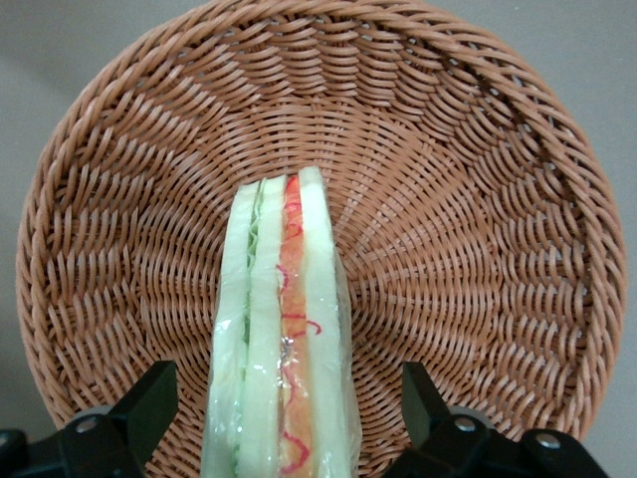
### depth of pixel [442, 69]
0.177 m

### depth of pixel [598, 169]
0.168 m

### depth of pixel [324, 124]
0.212 m

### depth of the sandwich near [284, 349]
0.139 m

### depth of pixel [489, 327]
0.223 m

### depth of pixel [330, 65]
0.193 m

